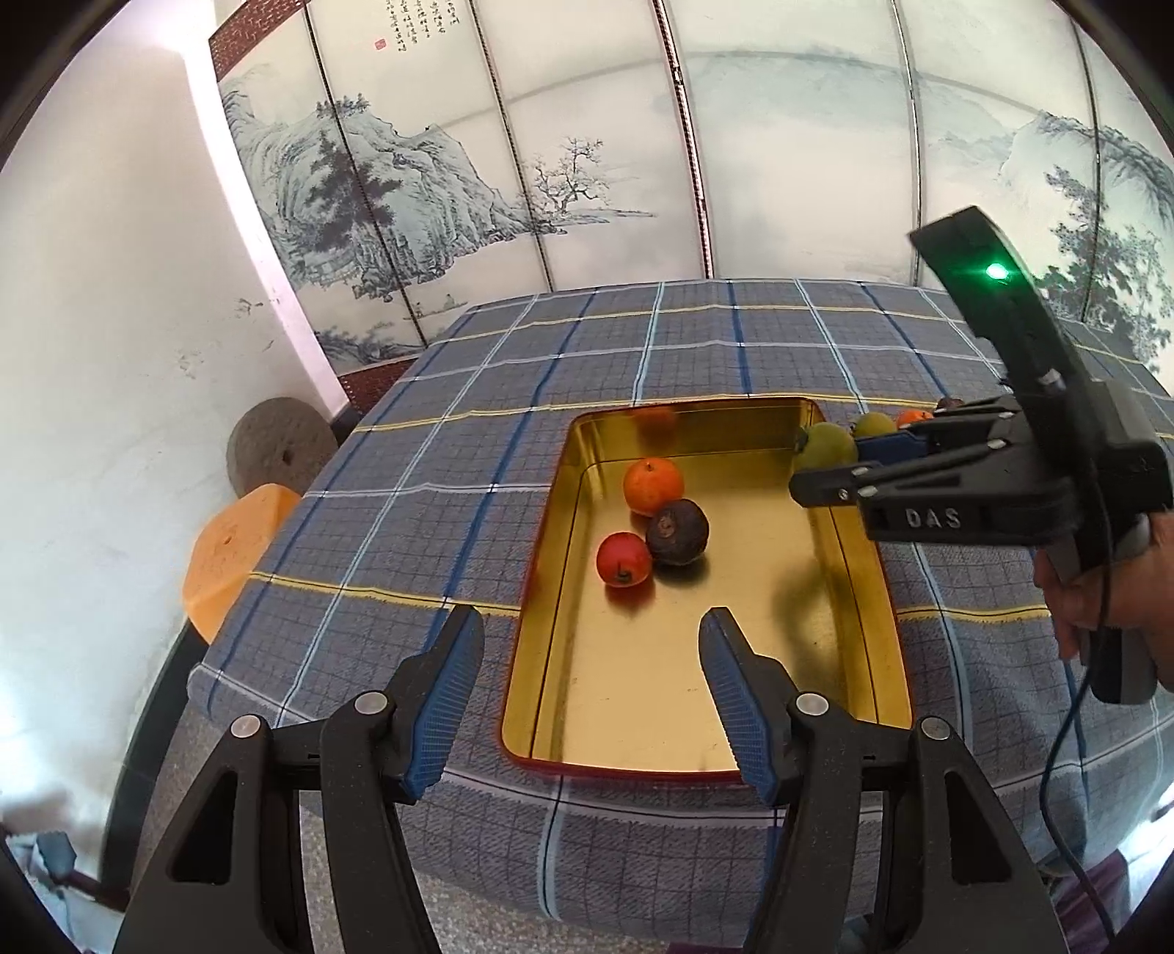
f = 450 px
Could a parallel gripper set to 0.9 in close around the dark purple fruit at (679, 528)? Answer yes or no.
No
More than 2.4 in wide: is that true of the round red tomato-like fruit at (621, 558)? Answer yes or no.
No
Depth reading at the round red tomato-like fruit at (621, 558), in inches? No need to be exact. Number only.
10
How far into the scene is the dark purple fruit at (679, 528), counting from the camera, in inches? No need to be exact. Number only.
10
